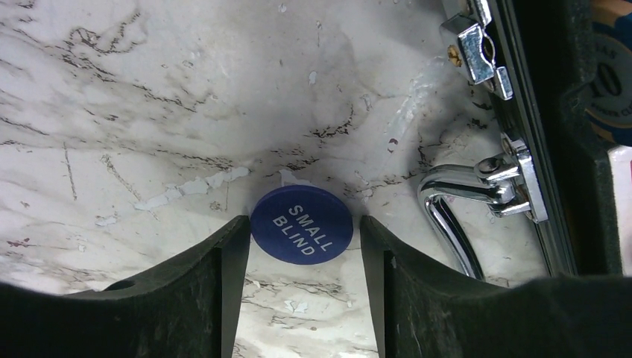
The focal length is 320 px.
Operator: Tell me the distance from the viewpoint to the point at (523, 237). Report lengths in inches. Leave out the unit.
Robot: 5.9
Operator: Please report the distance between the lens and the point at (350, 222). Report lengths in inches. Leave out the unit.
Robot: 5.8
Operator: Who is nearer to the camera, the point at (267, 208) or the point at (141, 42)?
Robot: point at (141, 42)
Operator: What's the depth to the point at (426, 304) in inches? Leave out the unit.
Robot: 2.4
